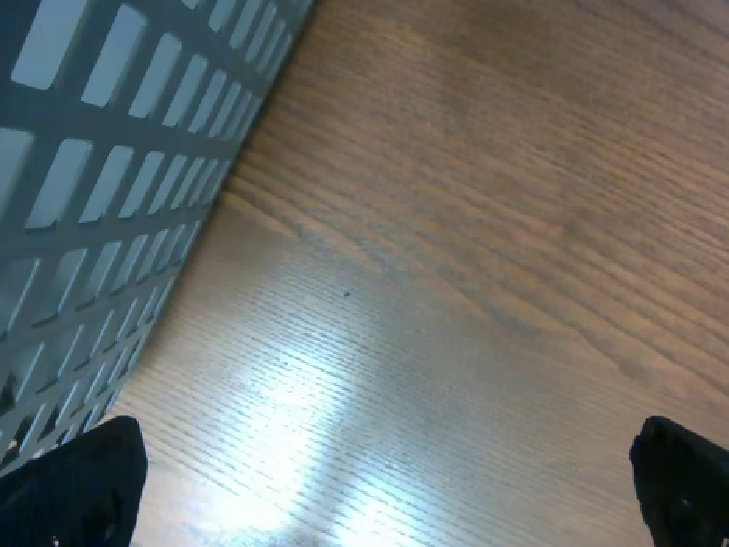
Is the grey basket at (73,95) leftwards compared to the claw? Yes.
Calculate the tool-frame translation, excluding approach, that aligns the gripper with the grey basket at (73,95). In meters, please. left by 0.076, up by 0.056
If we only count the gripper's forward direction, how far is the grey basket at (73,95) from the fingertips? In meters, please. 0.059
